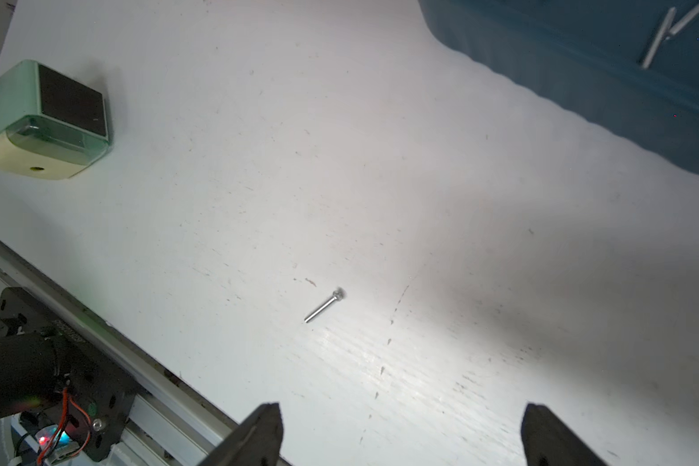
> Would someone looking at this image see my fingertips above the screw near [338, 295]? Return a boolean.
False.
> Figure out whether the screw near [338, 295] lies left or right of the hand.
Left!
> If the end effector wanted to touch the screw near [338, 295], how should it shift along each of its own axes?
The hand-frame displacement from the fingertips to the screw near [338, 295] is 4.1 cm left, 3.3 cm down and 11.2 cm forward.
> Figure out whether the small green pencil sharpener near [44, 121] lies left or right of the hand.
Left!
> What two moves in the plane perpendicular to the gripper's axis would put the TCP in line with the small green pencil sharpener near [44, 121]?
The gripper should go 28.8 cm left and 6.6 cm up.
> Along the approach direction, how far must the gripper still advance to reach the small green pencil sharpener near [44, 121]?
Around 19.8 cm forward.
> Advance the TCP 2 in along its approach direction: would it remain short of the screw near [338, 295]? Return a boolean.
True
